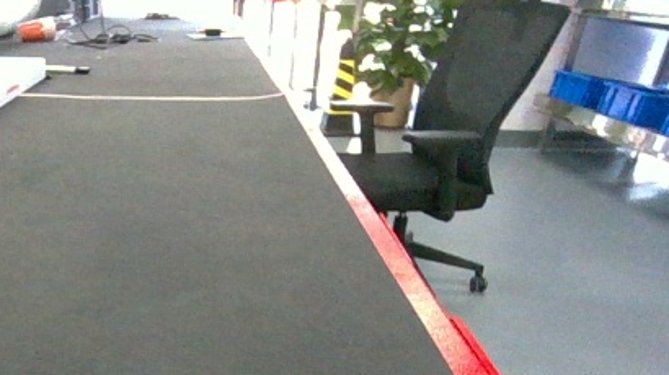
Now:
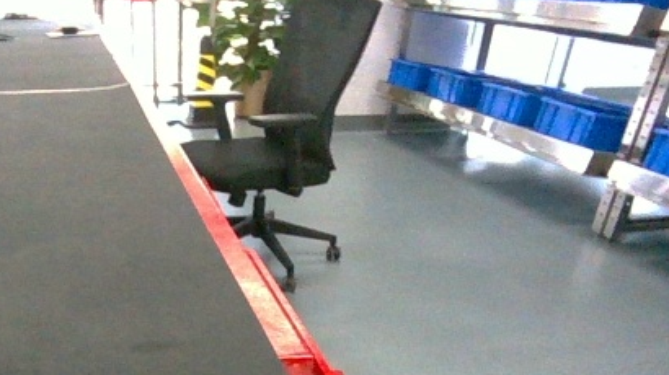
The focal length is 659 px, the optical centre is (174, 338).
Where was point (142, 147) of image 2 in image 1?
[306, 171]
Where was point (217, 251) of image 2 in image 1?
[415, 316]
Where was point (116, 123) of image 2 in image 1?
[273, 139]
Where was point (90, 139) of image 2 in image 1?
[246, 158]
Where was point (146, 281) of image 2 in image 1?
[330, 351]
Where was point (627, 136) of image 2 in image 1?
out of view
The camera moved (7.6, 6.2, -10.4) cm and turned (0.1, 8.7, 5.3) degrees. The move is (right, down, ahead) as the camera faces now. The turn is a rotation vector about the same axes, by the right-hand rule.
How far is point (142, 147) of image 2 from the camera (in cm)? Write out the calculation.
Match in image 1: (306, 171)
Lens distortion: small
Without the rotation = (306, 171) rotated by (-0.1, -8.7, -5.3) degrees = (189, 168)
Parallax in x = 189 − 142 = 47 px
Pixels from centre = 189 − 174 = 15 px
Depth = (focal length × move right − pixels from centre × move ahead) / parallax = (659 × 7.6 − 15 × (-10.4)) / 47 = (5008.4 − (-156)) / 47 = 5164.4 / 47 = 109.9 cm
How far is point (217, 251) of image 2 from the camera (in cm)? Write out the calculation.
Match in image 1: (415, 316)
Lens distortion: small
Without the rotation = (415, 316) rotated by (-0.1, -8.7, -5.3) degrees = (304, 301)
Parallax in x = 304 − 217 = 87 px
Pixels from centre = 304 − 174 = 130 px
Depth = (focal length × move right − pixels from centre × move ahead) / parallax = (659 × 7.6 − 130 × (-10.4)) / 87 = (5008.4 − (-1352)) / 87 = 6360.4 / 87 = 73.1 cm
